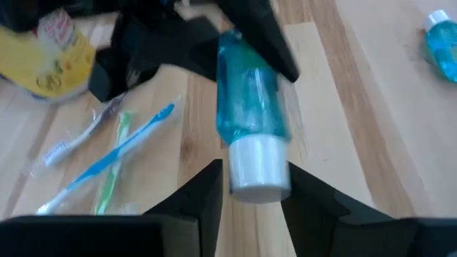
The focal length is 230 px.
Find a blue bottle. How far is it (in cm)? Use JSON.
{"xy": [253, 130], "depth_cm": 9.4}
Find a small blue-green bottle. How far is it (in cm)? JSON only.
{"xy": [440, 27], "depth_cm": 25.4}
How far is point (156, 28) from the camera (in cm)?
12.0
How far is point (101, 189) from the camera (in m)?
0.236
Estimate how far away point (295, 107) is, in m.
0.253
